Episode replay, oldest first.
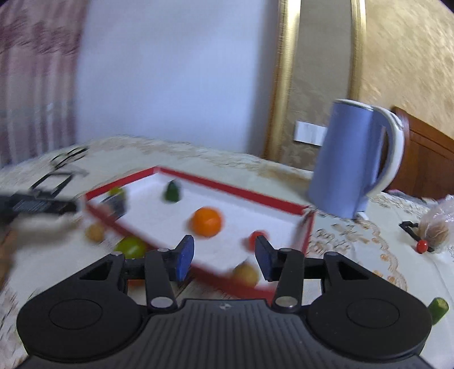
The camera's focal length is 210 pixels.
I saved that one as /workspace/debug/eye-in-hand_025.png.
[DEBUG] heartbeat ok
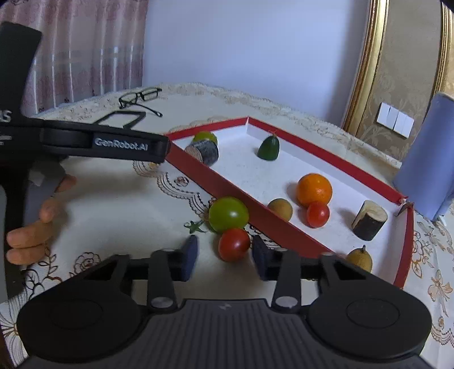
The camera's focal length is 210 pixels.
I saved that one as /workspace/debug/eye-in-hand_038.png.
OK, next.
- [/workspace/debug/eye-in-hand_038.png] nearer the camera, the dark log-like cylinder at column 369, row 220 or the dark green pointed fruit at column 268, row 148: dark log-like cylinder
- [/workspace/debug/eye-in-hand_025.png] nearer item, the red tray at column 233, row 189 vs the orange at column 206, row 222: orange
